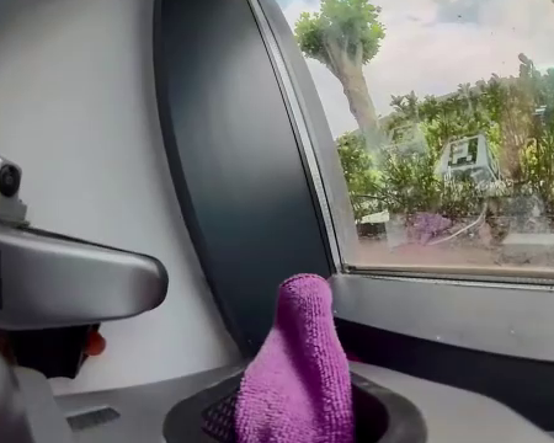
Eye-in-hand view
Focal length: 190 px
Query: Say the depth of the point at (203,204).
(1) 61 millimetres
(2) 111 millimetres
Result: 2
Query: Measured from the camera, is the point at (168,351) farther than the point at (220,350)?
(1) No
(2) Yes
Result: 1
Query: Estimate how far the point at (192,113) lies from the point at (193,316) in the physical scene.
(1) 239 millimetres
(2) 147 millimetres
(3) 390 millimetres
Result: 2
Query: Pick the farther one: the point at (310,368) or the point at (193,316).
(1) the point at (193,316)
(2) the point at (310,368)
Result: 1
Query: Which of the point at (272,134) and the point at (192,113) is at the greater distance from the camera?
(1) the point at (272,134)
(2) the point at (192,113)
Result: 1
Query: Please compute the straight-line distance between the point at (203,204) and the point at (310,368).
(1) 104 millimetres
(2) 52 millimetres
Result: 1
